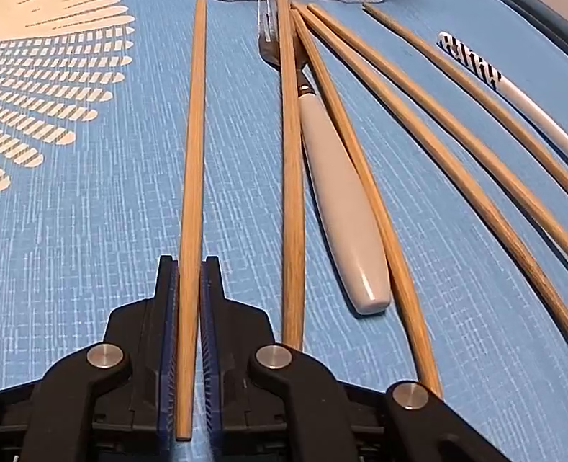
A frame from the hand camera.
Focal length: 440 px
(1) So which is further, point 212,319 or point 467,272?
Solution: Point 467,272.
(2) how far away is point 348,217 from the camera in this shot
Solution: 0.146 metres.
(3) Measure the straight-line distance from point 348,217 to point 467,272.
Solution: 0.049 metres.
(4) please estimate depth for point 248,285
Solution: 0.133 metres.
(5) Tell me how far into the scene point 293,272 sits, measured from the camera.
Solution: 0.133 metres.
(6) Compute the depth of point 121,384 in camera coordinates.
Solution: 0.075 metres.
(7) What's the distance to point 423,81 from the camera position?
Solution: 0.229 metres.
